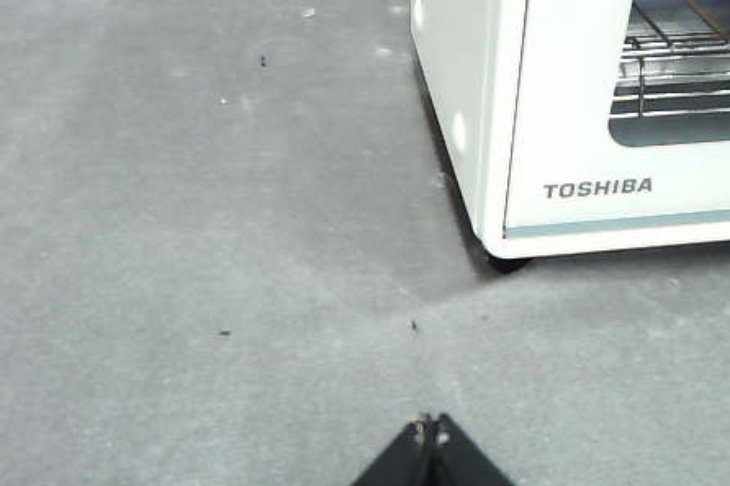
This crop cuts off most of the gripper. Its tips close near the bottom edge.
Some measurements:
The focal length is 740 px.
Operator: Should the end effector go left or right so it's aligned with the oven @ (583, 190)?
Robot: right
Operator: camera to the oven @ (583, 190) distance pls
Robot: 27.1 centimetres
